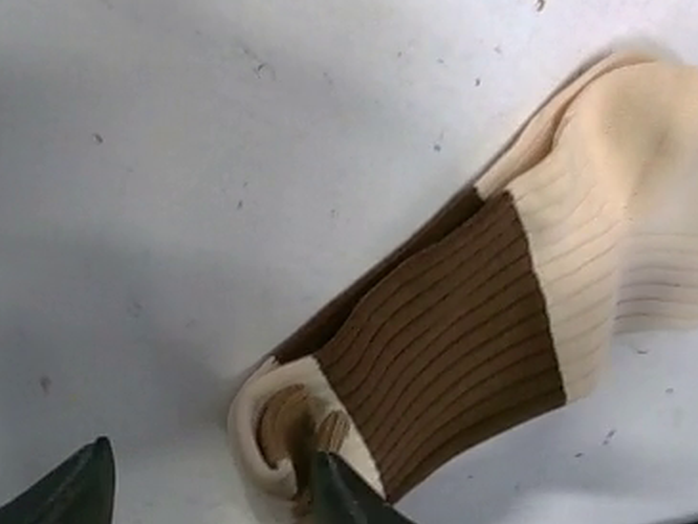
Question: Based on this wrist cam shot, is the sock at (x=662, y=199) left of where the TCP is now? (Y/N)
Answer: N

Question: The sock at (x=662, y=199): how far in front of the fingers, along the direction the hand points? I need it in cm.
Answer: 9.5

